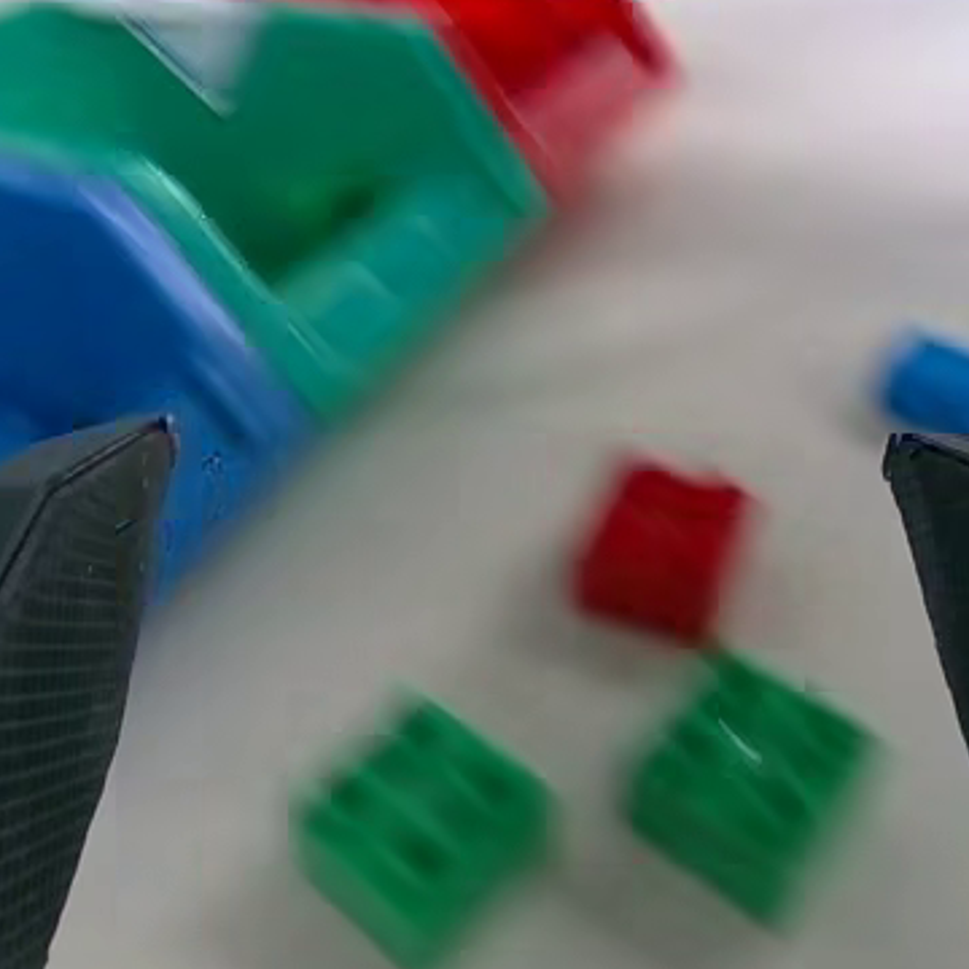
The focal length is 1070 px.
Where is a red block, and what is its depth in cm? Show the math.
Location: (666, 536)
Opposite edges: (635, 629), (682, 477)
Size in pixels = sqrt((682 - 635)**2 + (629 - 477)**2) = 159 px
Actual size ~ 3.5 cm
Depth = focal length * actual size / size in pixels = 1070 * 3.5 / 159 = 23.6 cm
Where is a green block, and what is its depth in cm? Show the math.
Location: (426, 822)
Opposite edges: (342, 913), (497, 748)
Size in pixels = sqrt((497 - 342)**2 + (913 - 748)**2) = 226 px
Actual size ~ 3.7 cm
Depth = focal length * actual size / size in pixels = 1070 * 3.7 / 226 = 17.5 cm
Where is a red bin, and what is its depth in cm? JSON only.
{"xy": [596, 39], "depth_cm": 39.5}
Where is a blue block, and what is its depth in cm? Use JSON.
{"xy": [940, 388], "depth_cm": 27.1}
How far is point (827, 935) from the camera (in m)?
0.171
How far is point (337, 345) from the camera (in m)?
0.247
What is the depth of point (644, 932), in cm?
17.5
